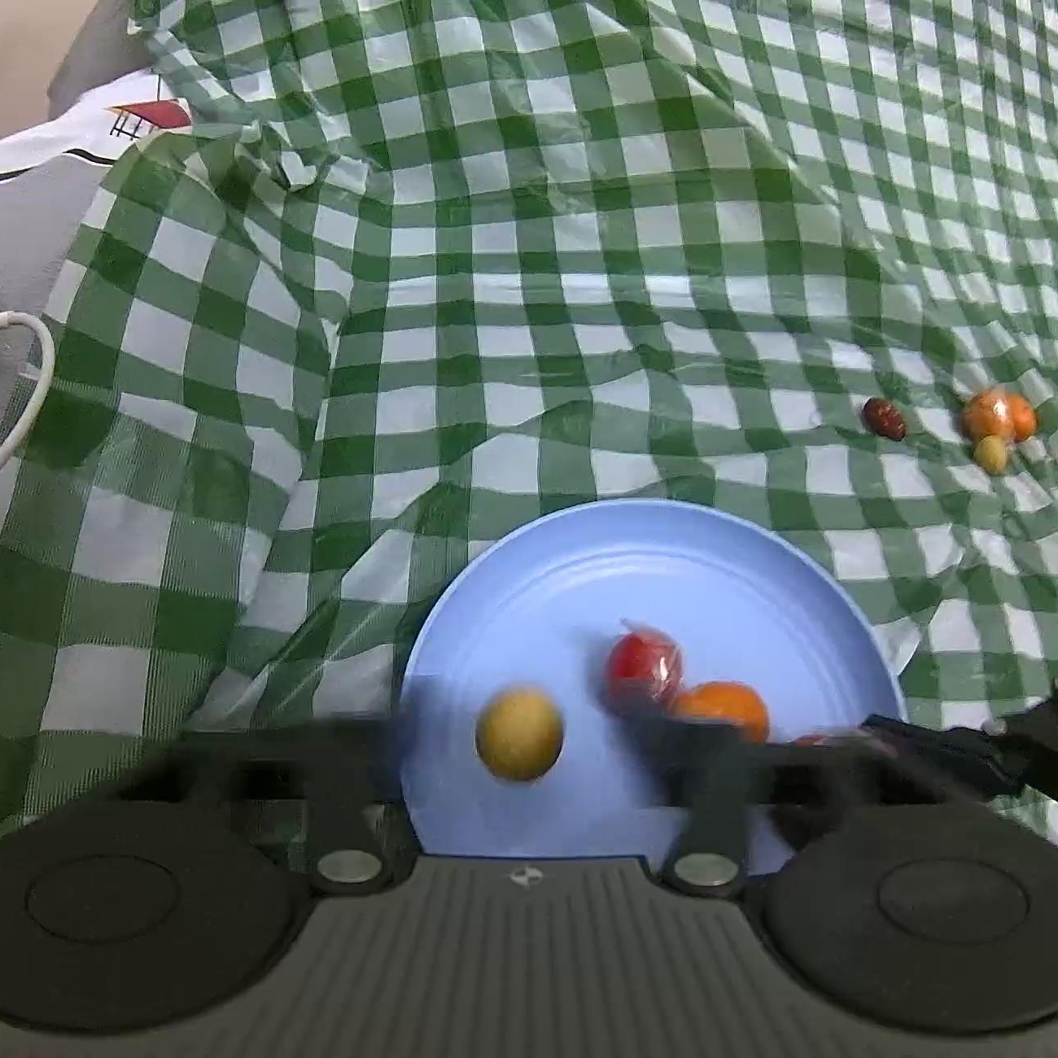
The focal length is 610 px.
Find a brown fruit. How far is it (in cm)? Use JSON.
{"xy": [885, 419], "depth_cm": 32.9}
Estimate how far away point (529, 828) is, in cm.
19.5
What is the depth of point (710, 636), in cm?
24.2
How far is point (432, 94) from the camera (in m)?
0.353
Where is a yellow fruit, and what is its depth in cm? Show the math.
Position in the image: (519, 735)
Opposite edges: (475, 734), (563, 734)
Apparent size = 563 - 475 = 88 px
Real size ≈ 3.0 cm
Depth = focal length * real size / apparent size = 610 * 3.0 / 88 = 20.8 cm
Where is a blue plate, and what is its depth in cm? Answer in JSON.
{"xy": [631, 529], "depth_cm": 25.8}
